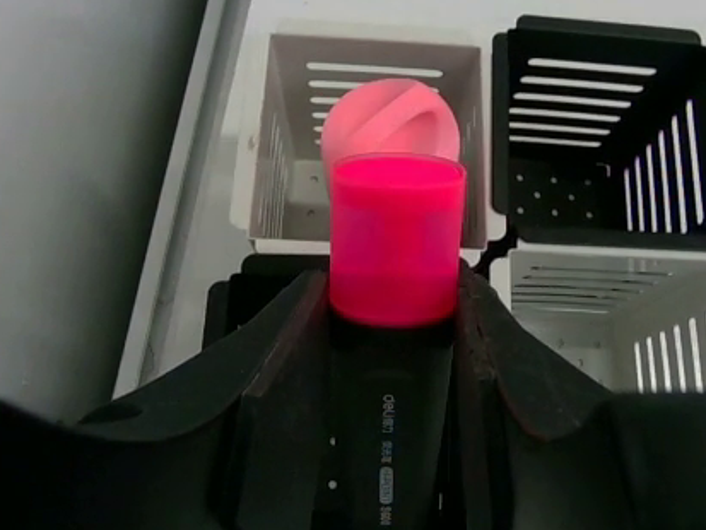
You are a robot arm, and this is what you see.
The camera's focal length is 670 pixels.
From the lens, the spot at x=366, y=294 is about 136 mm away.
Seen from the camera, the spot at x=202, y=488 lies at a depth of 70 mm.
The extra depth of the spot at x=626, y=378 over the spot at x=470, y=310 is 165 mm.
